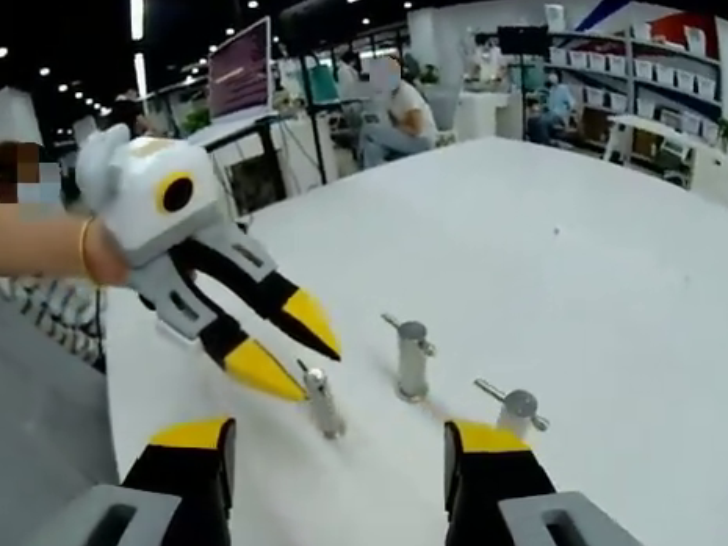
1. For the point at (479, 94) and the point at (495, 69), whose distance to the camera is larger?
the point at (495, 69)
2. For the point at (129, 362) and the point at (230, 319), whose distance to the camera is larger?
the point at (129, 362)
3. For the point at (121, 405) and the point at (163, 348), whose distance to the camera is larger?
the point at (163, 348)
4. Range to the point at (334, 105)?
1808 mm
